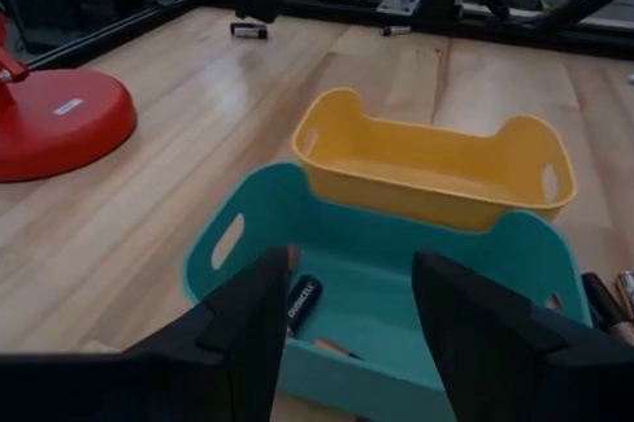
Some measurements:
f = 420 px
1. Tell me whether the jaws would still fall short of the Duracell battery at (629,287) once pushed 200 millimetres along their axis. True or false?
false
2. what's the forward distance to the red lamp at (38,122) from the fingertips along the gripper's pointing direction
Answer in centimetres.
22.0
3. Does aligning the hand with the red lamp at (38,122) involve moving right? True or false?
false
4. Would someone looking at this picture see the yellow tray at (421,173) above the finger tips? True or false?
true
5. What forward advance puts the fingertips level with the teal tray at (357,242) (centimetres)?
12.1
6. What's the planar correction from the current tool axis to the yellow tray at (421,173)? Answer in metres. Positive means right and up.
0.072, -0.038
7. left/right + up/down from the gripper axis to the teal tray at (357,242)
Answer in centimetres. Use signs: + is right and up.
1.6, -5.4
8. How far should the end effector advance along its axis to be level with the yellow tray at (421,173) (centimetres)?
20.4
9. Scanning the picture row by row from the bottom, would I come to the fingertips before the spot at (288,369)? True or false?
false
